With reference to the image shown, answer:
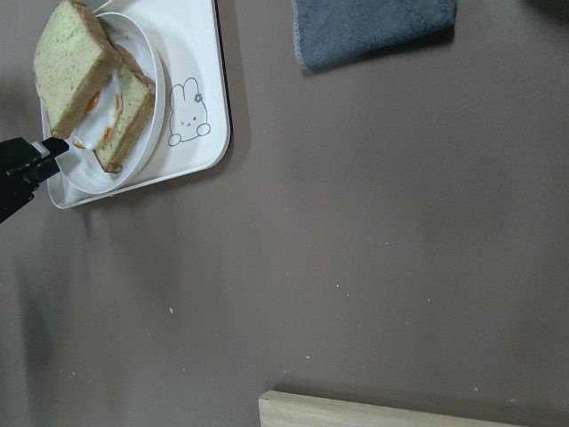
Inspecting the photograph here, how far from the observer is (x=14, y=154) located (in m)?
0.439

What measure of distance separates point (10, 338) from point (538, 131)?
0.726 meters

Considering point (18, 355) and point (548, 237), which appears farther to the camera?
point (18, 355)

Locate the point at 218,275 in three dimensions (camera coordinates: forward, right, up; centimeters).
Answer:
(40.4, -6.6, -6.2)

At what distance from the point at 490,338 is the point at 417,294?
0.179 ft

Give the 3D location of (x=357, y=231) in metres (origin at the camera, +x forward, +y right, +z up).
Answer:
(0.327, 0.058, -0.016)

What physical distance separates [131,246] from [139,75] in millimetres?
191

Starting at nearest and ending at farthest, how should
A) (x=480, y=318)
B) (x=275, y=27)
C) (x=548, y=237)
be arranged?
(x=548, y=237)
(x=480, y=318)
(x=275, y=27)

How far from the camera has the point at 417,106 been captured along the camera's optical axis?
30.2 cm

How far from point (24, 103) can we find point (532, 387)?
0.696 m

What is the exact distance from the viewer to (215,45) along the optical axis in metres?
0.399

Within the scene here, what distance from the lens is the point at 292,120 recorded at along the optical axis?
0.358 meters

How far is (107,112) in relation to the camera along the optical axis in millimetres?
455

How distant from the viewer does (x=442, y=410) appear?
0.963ft

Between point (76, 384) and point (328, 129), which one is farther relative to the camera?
point (76, 384)

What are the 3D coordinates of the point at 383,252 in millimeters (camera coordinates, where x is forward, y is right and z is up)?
(316, 75, -31)

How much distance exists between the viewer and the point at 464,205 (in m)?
0.285

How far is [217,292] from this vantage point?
405 millimetres

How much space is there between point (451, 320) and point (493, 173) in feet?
0.349

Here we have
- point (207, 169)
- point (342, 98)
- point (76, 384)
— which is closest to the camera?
point (342, 98)

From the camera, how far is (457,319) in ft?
0.945

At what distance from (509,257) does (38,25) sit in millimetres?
659

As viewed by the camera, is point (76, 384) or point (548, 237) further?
point (76, 384)
